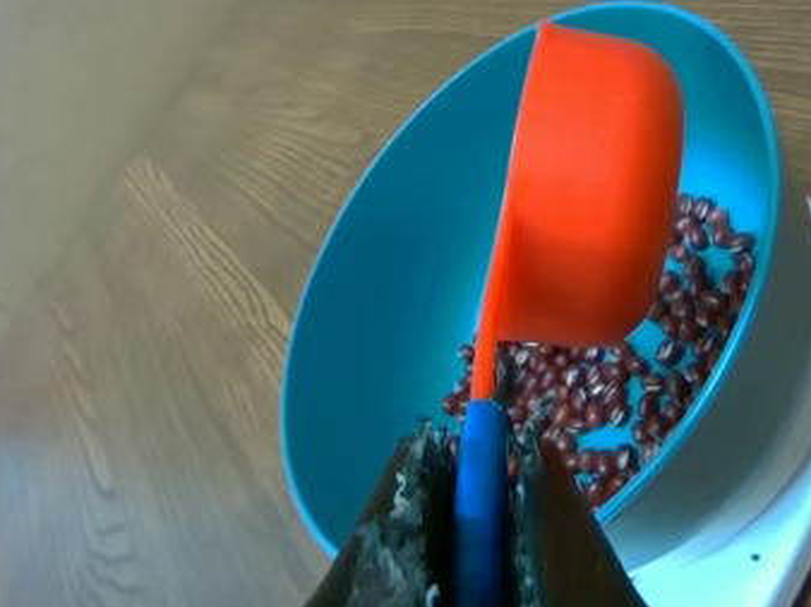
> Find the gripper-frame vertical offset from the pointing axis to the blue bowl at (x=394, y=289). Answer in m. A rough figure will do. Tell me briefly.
It's 0.08 meters down in the gripper's frame.
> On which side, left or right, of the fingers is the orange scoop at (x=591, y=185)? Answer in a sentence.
With the gripper as reference, the orange scoop at (x=591, y=185) sits to the right.
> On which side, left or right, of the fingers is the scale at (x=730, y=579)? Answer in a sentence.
With the gripper as reference, the scale at (x=730, y=579) sits to the right.
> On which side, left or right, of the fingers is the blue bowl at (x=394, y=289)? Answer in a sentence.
With the gripper as reference, the blue bowl at (x=394, y=289) sits to the left.
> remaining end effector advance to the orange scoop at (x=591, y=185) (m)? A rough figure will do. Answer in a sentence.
The fingertips would come level with the orange scoop at (x=591, y=185) after a forward move of 0.04 meters.
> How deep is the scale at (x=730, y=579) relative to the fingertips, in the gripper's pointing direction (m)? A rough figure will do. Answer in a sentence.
To be level with the scale at (x=730, y=579), the gripper must still advance 0.07 meters.
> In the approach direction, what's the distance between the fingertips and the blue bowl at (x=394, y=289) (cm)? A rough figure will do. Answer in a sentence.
Measured along the approach axis, the fingertips are short of the blue bowl at (x=394, y=289) by 17 centimeters.
